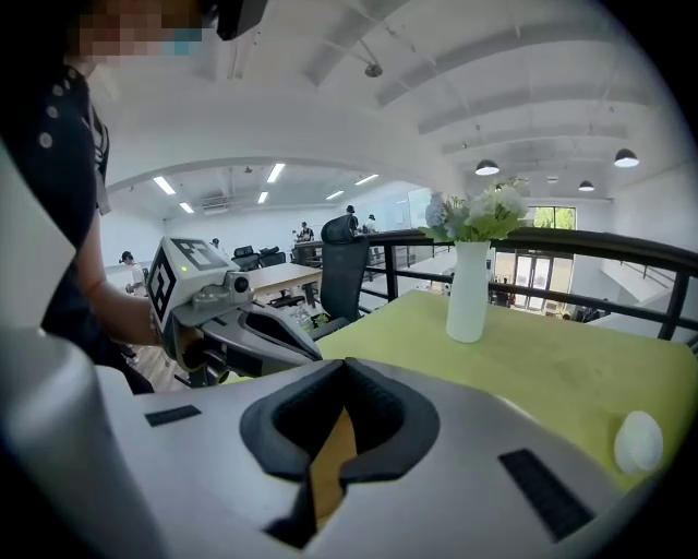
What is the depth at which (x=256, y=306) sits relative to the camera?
17.6 cm

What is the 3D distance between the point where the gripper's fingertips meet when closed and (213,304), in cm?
12.2

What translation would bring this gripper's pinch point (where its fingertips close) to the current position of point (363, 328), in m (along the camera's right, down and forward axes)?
(0.059, 0.102, 0.370)

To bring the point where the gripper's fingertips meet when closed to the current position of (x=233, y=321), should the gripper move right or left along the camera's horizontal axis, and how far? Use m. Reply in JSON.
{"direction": "left", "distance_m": 0.096}

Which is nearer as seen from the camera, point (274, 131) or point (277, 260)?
point (274, 131)

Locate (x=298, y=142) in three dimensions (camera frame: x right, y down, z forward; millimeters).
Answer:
(-763, -2130, 2153)

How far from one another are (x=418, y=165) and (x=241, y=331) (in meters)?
4.895

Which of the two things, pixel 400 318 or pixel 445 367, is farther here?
pixel 400 318

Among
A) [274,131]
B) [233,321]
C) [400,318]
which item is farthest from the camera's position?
[274,131]

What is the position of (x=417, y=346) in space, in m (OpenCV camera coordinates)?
(0.170, 0.169, 0.359)

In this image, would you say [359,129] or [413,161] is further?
[413,161]

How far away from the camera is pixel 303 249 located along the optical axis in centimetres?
219.4

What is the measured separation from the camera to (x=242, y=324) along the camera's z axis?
0.133 metres

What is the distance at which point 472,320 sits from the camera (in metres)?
0.315

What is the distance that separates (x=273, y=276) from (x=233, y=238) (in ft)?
13.146

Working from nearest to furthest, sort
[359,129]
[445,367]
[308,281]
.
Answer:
[445,367] → [308,281] → [359,129]

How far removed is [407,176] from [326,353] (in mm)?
4391

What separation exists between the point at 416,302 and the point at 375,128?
150.39 inches

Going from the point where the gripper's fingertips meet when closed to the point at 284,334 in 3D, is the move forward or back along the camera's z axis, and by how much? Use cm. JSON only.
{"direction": "forward", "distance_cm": 5.3}

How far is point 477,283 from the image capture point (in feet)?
0.984

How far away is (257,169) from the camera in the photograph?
333.5 centimetres

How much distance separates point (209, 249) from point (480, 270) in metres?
0.464

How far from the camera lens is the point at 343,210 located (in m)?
5.828

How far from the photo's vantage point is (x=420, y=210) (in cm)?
481.6

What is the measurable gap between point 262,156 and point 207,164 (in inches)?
32.49

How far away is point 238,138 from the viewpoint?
1.708 m

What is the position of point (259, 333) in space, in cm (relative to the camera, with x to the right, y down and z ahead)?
(-7.7, 5.1, 13.2)
